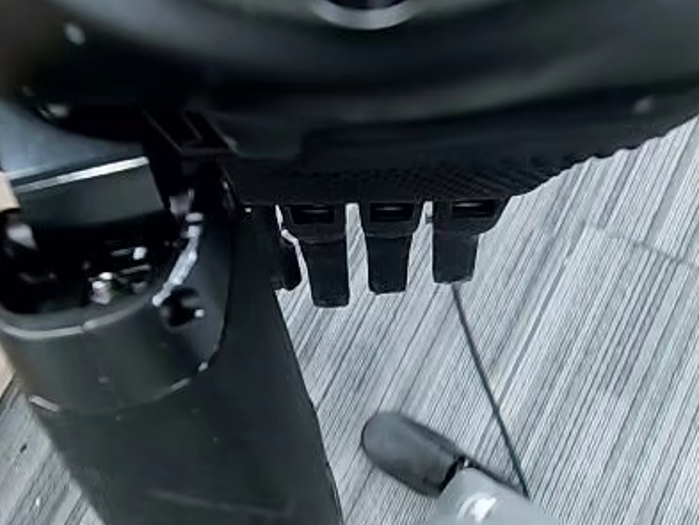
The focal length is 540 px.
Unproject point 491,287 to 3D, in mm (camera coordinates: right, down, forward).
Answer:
(166, 31, 631)

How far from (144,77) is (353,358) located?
0.574 m

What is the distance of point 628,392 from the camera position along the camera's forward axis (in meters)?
0.592

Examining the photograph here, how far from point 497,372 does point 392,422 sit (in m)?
0.133

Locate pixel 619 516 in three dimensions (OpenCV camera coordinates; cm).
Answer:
(29.2, 27.3, 55.0)

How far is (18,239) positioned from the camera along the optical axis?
62mm

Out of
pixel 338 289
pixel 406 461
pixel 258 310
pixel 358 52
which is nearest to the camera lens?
pixel 358 52

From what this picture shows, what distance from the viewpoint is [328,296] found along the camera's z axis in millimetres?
145

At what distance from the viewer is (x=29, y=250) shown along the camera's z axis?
0.202 ft

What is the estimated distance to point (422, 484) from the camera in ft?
1.835

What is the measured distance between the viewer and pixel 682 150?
2.208 feet

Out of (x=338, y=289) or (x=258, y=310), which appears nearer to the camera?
(x=258, y=310)

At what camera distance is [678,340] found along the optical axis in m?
0.608

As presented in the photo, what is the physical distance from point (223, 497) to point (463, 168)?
0.181 feet

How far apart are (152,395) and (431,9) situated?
50 mm

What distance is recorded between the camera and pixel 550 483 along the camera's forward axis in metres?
0.563

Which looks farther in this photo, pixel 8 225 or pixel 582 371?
pixel 582 371

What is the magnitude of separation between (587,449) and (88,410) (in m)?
0.619

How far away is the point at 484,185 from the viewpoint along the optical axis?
0.238 feet

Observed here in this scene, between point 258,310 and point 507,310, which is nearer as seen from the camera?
point 258,310

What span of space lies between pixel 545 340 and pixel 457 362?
0.102 meters

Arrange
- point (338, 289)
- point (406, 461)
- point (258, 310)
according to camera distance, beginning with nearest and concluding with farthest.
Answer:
point (258, 310)
point (338, 289)
point (406, 461)

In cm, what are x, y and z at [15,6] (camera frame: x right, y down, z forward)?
(-2.7, -2.0, 4.6)
